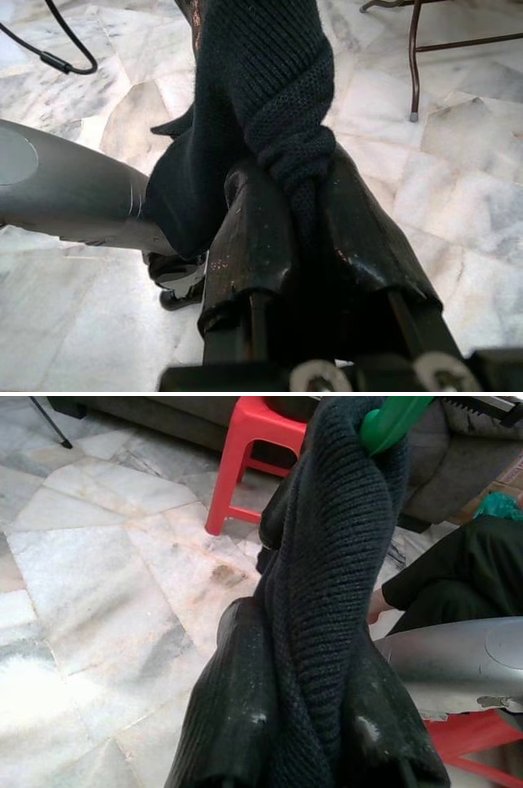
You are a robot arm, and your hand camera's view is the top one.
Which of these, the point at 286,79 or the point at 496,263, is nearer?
the point at 286,79

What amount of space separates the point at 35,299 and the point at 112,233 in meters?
0.729

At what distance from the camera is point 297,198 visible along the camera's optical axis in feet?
0.209

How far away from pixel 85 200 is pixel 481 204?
39.92 inches

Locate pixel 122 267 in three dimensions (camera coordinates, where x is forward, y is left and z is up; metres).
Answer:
(0.869, 0.363, -0.200)

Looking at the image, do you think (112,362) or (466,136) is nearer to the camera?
(112,362)

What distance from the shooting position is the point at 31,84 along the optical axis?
118.8 cm

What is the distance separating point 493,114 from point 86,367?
4.542ft

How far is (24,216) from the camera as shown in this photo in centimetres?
24.0

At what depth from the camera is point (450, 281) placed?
0.833 metres

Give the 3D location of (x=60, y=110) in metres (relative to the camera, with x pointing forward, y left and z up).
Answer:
(1.123, 0.684, 0.276)

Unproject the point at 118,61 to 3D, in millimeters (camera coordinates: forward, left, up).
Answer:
(1234, 531, 487)

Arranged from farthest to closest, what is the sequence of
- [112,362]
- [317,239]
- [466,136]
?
1. [466,136]
2. [112,362]
3. [317,239]

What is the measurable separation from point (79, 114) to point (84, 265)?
1.749 feet

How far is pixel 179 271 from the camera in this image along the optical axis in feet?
1.476

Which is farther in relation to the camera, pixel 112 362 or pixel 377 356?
pixel 112 362

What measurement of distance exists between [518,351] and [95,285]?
0.942 meters

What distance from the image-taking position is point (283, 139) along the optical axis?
0.067 meters

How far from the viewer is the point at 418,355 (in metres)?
0.064

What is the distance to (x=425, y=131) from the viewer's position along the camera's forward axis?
106.2 centimetres

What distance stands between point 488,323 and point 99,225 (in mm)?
892

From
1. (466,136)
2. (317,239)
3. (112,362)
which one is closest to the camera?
(317,239)

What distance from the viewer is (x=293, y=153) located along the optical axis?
0.216 ft
